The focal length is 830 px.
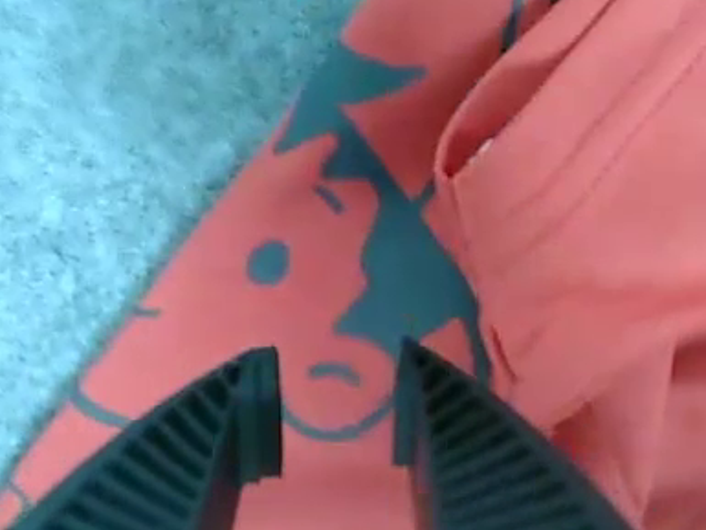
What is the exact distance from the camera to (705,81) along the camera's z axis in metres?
0.157

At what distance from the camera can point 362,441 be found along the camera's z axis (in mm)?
176

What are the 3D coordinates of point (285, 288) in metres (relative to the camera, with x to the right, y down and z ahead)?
(-0.014, 0.005, 0.174)

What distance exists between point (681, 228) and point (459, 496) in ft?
0.288

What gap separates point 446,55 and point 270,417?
80mm

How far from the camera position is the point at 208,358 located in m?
0.178

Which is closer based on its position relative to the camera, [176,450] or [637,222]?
[176,450]

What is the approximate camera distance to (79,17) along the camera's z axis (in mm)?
172

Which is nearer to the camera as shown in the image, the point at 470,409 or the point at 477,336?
the point at 470,409

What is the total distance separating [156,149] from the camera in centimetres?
17.5

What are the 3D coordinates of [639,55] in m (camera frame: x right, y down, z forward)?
(0.054, -0.039, 0.157)

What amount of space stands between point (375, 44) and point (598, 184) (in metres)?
0.051

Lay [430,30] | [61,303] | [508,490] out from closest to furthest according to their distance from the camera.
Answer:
[508,490], [430,30], [61,303]

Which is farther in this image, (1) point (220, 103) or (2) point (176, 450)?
(1) point (220, 103)

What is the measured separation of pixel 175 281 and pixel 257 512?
0.173 feet

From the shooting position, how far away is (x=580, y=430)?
0.173 metres

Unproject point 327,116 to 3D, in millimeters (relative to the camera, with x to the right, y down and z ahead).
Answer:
(-5, -30, 164)

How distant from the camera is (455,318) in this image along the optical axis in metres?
0.172

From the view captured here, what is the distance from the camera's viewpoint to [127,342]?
7.00 inches

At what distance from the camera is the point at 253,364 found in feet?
0.409

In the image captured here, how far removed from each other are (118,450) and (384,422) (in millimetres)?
81

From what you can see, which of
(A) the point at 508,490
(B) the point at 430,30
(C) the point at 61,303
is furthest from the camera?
(C) the point at 61,303
